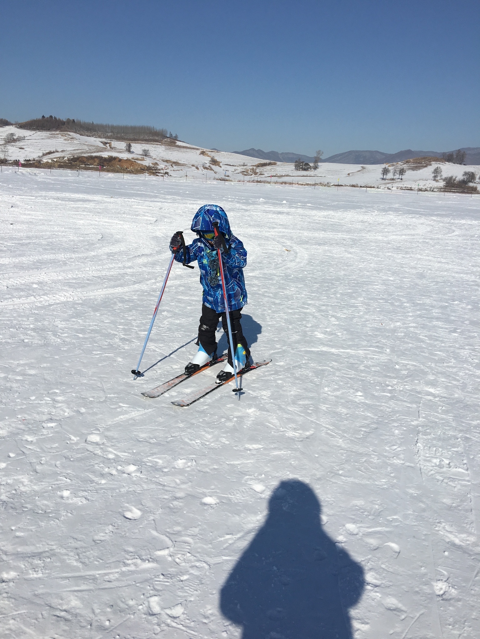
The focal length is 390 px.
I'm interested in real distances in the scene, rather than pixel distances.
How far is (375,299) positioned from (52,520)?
559 centimetres

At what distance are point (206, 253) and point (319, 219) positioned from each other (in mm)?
13347

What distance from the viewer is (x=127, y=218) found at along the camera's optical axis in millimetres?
13094

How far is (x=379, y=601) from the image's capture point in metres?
1.90

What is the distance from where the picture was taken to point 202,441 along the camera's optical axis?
9.61 feet

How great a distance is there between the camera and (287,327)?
5.20 meters

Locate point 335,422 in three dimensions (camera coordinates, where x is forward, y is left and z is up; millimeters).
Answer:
(3232, -781, -850)

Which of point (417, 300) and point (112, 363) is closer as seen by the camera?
point (112, 363)

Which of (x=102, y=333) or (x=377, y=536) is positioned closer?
(x=377, y=536)

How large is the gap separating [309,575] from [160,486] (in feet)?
3.31

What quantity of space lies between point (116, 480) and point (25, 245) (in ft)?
25.9

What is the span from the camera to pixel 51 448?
276 cm

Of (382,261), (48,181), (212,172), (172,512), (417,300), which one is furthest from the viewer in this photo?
(212,172)

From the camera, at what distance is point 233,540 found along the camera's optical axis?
7.02 ft

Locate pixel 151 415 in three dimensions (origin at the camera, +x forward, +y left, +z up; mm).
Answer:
(3219, 721, -783)

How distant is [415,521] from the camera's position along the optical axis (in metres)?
2.34

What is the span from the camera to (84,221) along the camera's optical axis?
39.3 feet

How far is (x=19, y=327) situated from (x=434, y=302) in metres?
6.11

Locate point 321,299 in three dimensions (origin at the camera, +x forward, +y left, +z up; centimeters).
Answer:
(639, -132, 33)

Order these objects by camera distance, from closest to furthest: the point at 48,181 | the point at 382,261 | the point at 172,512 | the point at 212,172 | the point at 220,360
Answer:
the point at 172,512
the point at 220,360
the point at 382,261
the point at 48,181
the point at 212,172

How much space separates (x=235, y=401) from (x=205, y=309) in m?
0.97

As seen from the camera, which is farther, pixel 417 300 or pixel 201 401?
pixel 417 300

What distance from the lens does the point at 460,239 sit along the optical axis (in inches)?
502
